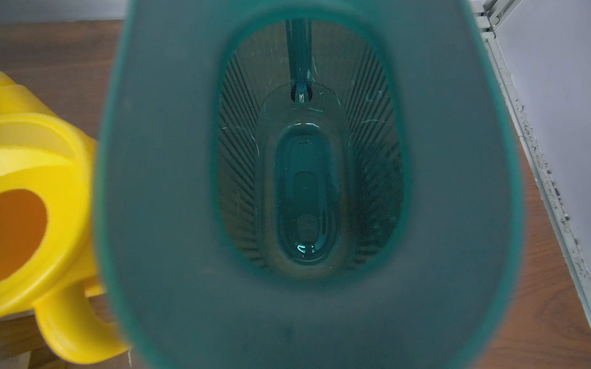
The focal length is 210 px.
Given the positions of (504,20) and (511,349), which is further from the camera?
(504,20)

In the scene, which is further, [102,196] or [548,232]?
[548,232]

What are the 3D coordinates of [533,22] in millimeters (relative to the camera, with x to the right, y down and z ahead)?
(311, -209, 281)

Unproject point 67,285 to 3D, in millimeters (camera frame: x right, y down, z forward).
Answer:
(-115, 45, 100)

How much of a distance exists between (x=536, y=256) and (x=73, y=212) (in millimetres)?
369

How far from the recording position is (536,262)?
0.206 m

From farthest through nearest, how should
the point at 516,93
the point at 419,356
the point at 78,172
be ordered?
the point at 516,93, the point at 78,172, the point at 419,356

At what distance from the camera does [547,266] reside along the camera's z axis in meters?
0.205

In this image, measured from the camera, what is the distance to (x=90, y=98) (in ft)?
0.847

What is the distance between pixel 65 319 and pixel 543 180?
0.464 m

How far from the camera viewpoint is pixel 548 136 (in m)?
0.273

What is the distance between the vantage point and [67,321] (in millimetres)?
103

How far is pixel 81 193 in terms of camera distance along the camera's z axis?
0.106m

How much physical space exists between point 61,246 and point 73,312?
3.3 centimetres

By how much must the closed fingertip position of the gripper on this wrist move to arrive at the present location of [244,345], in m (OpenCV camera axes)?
(-0.015, -0.016, -0.047)

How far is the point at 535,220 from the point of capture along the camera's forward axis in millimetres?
218

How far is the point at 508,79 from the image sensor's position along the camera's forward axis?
31.4 centimetres

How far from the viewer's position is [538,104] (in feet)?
0.927

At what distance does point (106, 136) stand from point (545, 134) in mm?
440

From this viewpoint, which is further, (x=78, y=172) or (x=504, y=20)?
(x=504, y=20)

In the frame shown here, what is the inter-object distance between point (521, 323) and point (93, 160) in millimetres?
355

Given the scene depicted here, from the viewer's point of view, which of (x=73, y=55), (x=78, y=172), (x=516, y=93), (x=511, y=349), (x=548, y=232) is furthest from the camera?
(x=516, y=93)

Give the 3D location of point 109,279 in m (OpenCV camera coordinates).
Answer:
(-0.046, 0.021, 0.049)

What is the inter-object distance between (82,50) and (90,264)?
33.2 cm

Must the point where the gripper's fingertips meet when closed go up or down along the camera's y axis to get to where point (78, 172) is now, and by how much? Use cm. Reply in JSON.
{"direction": "up", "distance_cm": 5.8}

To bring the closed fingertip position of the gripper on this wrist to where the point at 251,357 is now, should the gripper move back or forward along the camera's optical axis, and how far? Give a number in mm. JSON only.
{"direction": "back", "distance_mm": 48}

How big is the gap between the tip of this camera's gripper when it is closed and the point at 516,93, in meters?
0.421
